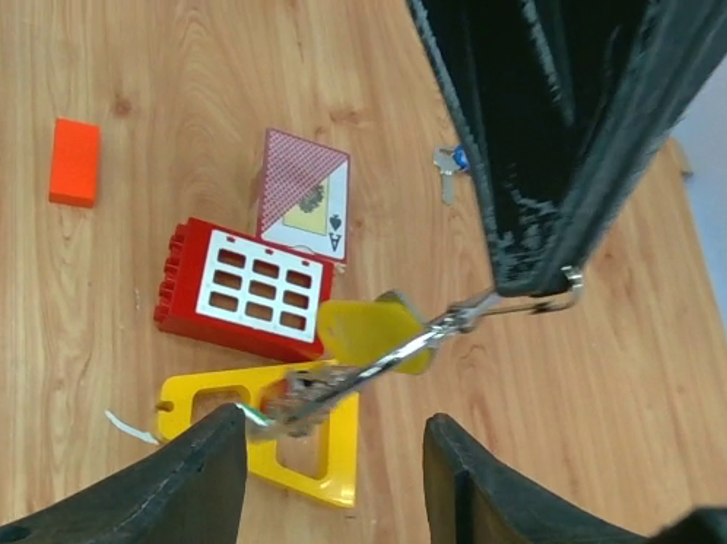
Input: What is the depth gap between the gripper fingertips and the red block at pixel <251, 289>, along the approach direction only? A rough figure will do.
Output: 0.19 m
Input: Tool tip moves 0.1 m along its heading. Still short of the playing card at pixel <304, 193> afterwards?
Output: yes
Input: Which way is the playing card at pixel <304, 193> from the fingertips, left or right, and how far? A rough figure will do.
Output: 0.03 m left
